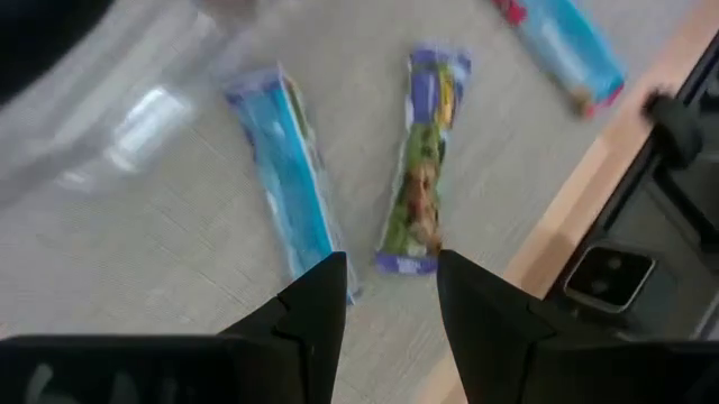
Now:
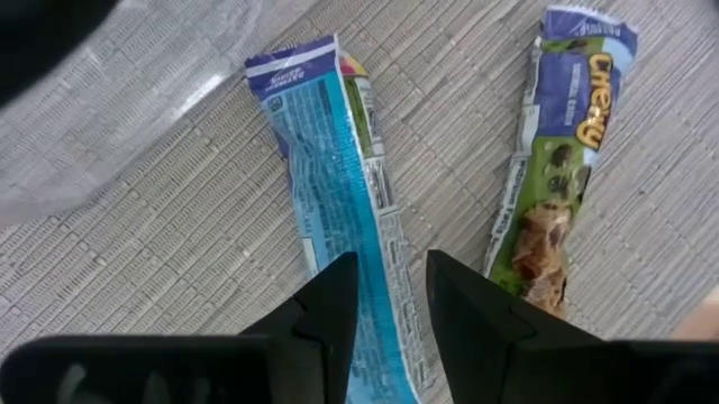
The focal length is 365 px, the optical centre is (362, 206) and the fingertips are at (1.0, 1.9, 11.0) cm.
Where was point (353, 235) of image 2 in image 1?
[299, 188]
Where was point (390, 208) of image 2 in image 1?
[322, 171]
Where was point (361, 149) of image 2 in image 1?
[300, 133]
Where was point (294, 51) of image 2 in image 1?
[252, 69]
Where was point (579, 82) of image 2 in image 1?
[434, 90]
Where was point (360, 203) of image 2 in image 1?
[302, 169]
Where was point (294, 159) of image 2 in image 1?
[258, 143]
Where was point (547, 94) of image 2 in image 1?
[417, 98]
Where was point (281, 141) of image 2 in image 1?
[249, 133]
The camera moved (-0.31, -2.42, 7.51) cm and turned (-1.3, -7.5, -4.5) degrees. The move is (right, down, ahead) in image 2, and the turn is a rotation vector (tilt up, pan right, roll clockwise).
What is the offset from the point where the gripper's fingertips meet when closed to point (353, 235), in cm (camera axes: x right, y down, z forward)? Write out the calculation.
Match in image 1: (299, 188)
Lens distortion: small
Corrected for the turn = (299, 188) rotated by (1.3, 7.5, 4.5) degrees = (349, 177)
Disparity in y = 177 − 235 = -58 px
Pixels from centre = 177 − 206 = -29 px
Depth = (focal length × move down − pixels from centre × move ahead) / disparity = (365 × (-2.42) − (-29) × 7.51) / (-58) = (-883.3 − (-217.79)) / (-58) = -665.51 / (-58) = 11.5 cm
Right of the camera = (x − centre x) × depth / focal length = (353 − 362) × 11.5 / 365 = -0.3 cm
Down from the camera = (y − centre y) × depth / focal length = (235 − 206) × 11.5 / 365 = 0.9 cm
From the fingertips = (right, down, depth) − fingertips = (-0.3, 0.9, 11.5) − (1.0, 1.9, 11.0) = (-1.3, -1.0, 0.5) cm
Between the fingers? maybe
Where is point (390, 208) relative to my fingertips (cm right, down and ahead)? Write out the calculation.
Match in image 1: (322, 171)
Lens distortion: small
Corrected for the turn = (322, 171) rotated by (1.3, 7.5, 4.5) degrees = (373, 162)
Disparity in y = 162 − 208 = -46 px
Pixels from centre = 162 − 206 = -44 px
Depth = (focal length × move down − pixels from centre × move ahead) / disparity = (365 × (-2.42) − (-44) × 7.51) / (-46) = (-883.3 − (-330.44)) / (-46) = -552.86 / (-46) = 12.0 cm
Right of the camera = (x − centre x) × depth / focal length = (390 − 362) × 12.0 / 365 = 0.9 cm
Down from the camera = (y − centre y) × depth / focal length = (208 − 206) × 12.0 / 365 = 0.1 cm
From the fingertips = (right, down, depth) − fingertips = (0.9, 0.1, 12.0) − (1.0, 1.9, 11.0) = (-0.1, -1.8, 1.0) cm
Between the fingers? no
